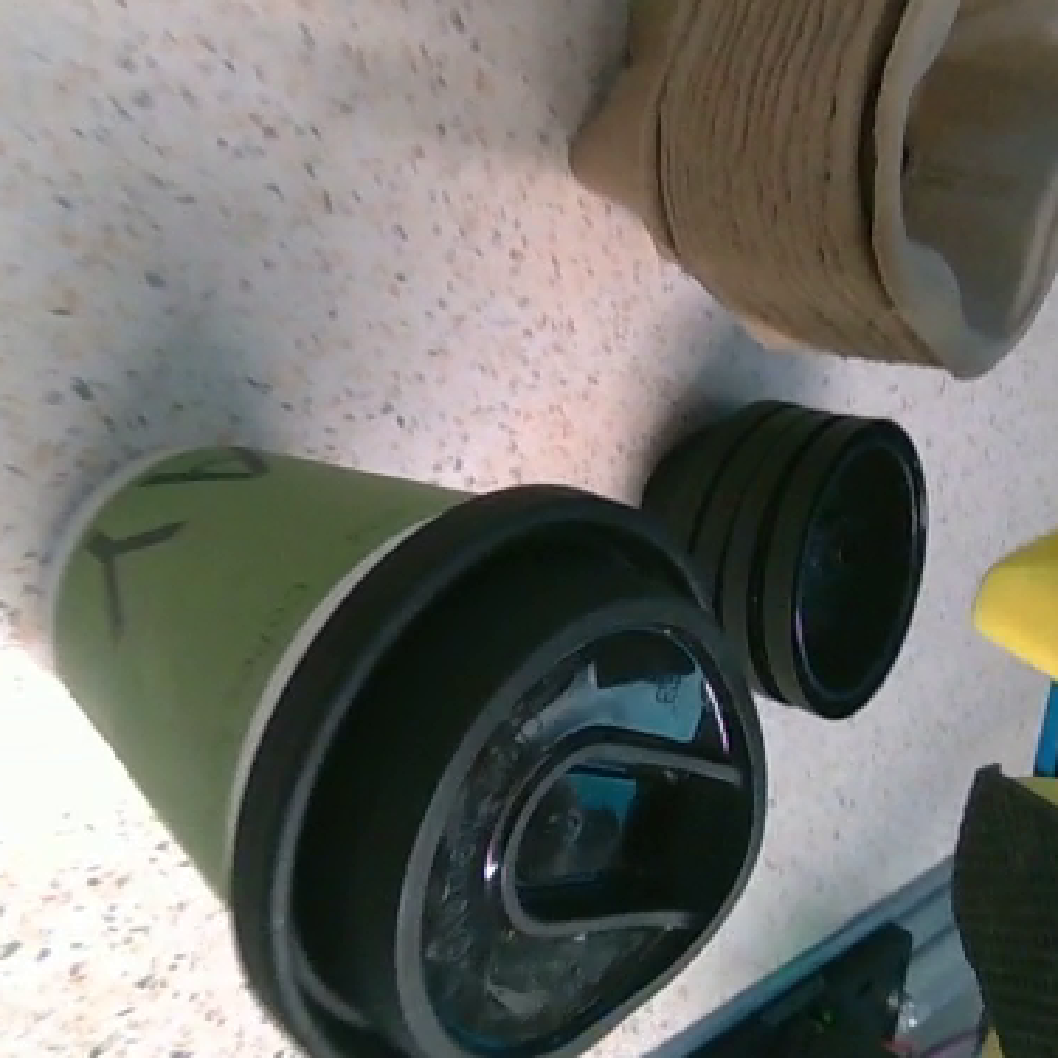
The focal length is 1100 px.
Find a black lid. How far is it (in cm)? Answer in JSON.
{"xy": [488, 851], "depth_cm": 13.7}
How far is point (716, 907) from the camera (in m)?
0.165
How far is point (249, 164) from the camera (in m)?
0.231
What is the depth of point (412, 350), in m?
0.270
